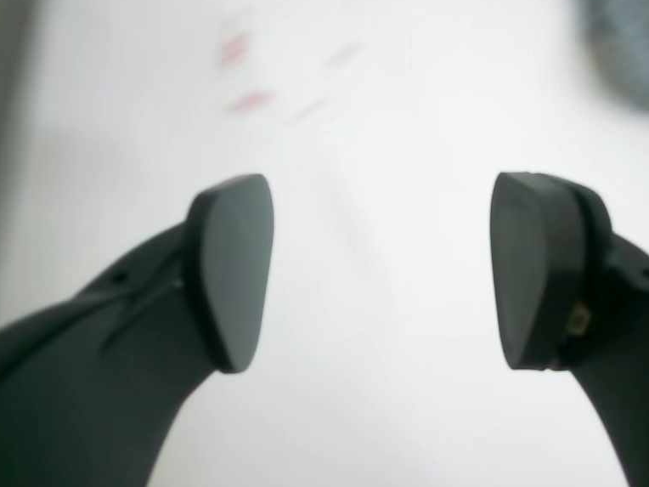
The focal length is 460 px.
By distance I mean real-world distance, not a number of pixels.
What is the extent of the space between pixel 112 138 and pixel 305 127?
0.134 meters

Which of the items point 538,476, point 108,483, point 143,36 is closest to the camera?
point 108,483

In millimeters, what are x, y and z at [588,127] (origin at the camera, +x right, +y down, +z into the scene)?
(156, -68, 251)

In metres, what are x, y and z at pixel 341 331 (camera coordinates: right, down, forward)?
(0.012, 0.053, 0.284)

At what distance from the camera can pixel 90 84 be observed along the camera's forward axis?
13.49 inches

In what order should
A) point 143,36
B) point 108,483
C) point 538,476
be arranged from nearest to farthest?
point 108,483, point 538,476, point 143,36

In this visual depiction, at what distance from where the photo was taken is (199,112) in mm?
322

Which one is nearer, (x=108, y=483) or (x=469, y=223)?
(x=108, y=483)

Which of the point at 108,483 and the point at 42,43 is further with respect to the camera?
the point at 42,43

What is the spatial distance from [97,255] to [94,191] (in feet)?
0.141

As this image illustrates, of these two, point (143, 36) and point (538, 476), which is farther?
point (143, 36)

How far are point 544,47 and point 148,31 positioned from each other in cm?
26.7

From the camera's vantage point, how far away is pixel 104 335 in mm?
74

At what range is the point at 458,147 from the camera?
0.273 metres

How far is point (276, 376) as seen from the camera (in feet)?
0.962

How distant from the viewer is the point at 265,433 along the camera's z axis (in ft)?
0.955

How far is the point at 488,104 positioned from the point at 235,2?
18.6 centimetres

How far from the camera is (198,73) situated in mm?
325

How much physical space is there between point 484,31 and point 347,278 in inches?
6.92

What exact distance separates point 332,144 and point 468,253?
0.110 m

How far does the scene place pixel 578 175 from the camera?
0.824 ft

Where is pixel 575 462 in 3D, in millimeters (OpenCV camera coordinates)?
(139, 122, 240)

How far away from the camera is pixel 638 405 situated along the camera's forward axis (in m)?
0.069
